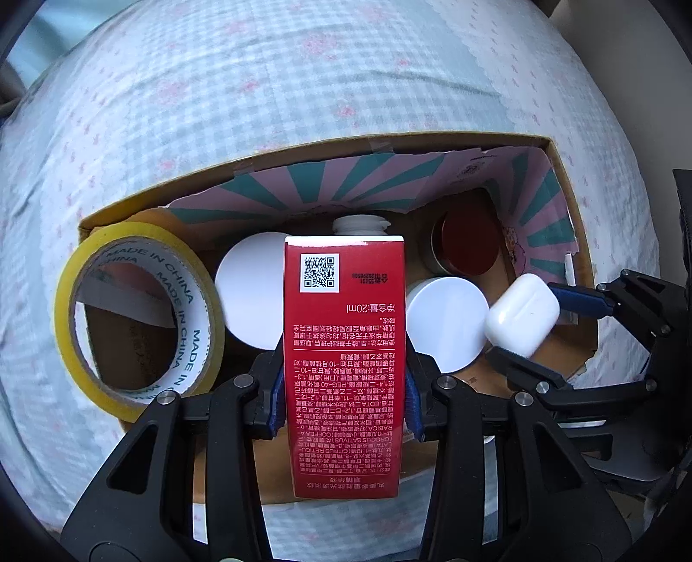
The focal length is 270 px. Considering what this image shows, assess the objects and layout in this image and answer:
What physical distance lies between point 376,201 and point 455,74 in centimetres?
20.9

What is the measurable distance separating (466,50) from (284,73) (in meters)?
0.238

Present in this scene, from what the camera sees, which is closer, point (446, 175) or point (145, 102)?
point (446, 175)

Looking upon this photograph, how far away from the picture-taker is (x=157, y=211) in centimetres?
10.7

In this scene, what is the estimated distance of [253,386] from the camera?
74 mm

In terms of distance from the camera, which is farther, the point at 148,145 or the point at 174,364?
the point at 148,145

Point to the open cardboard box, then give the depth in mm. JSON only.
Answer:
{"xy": [558, 160], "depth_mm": 131}

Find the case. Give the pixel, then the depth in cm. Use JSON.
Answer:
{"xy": [521, 314], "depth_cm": 12.9}

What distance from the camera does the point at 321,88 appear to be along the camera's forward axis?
209mm

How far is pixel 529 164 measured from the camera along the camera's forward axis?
0.156 metres

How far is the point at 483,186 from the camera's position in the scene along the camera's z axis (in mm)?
210

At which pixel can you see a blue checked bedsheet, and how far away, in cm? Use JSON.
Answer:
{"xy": [260, 87], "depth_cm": 20.1}

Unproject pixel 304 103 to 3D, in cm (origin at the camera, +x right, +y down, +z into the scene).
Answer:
(-3.8, -14.5, 20.6)

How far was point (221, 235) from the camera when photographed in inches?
6.61

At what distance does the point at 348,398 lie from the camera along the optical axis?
0.078 m

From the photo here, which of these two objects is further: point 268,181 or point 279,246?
point 279,246

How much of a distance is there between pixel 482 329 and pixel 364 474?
5.29 inches

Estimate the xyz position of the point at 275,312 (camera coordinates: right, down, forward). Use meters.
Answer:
(-0.039, 0.026, 0.141)

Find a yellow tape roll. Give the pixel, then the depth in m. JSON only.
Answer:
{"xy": [143, 320], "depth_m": 0.131}

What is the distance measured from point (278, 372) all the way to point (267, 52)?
0.291 metres

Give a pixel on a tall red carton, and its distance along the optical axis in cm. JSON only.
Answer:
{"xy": [345, 311], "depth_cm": 8.3}

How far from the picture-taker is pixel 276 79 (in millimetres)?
204
